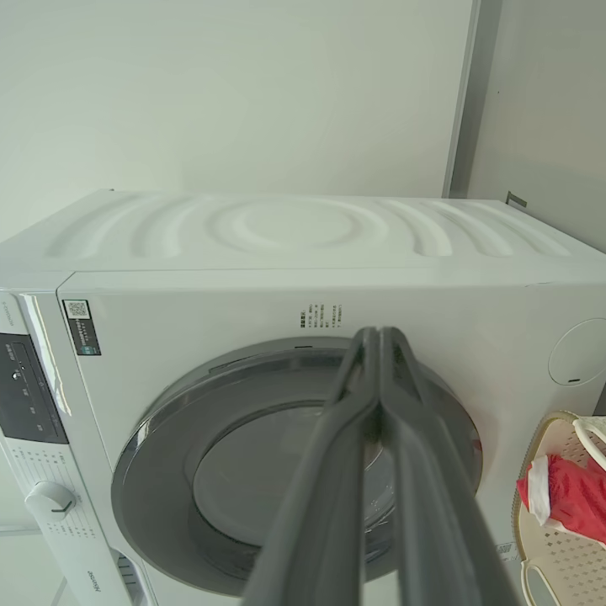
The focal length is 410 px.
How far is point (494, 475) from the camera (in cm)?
60.6
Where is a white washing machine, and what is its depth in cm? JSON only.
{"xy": [160, 314], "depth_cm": 42.3}
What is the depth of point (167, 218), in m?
0.607
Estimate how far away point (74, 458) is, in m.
0.493
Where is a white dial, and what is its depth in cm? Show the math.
Location: (51, 502)
Edge pixels: (34, 487), (65, 516)
Size in the image = √((65 − 34)² + (516 − 487)²) = 42 px
Physical size ≈ 5.3 cm
Distance from the camera = focal length × physical size ÷ size in the image = 410 × 5.3 ÷ 42 = 51.7 cm
